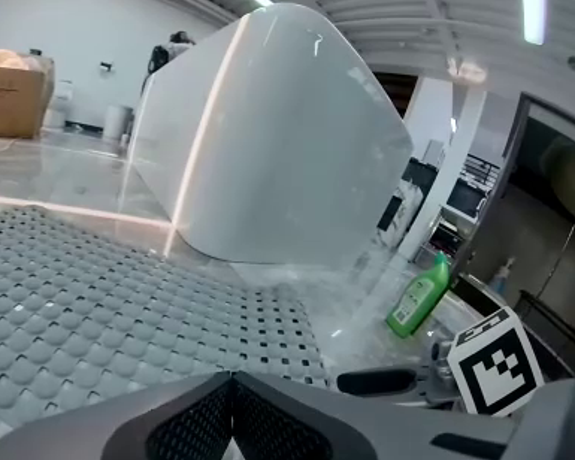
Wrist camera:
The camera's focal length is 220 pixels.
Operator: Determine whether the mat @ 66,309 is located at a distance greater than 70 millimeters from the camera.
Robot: yes
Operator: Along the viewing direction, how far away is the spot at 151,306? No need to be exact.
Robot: Somewhere near 256 millimeters.
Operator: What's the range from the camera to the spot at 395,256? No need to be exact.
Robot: It's roughly 2382 millimeters from the lens.
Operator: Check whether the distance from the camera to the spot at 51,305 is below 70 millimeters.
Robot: no
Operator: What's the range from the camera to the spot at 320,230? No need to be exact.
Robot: Somewhere near 688 millimeters.
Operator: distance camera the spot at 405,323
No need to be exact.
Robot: It's 560 millimeters away.
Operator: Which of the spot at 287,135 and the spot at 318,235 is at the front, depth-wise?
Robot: It's the spot at 287,135.
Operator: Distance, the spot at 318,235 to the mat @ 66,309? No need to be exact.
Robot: That's roughly 631 millimeters.
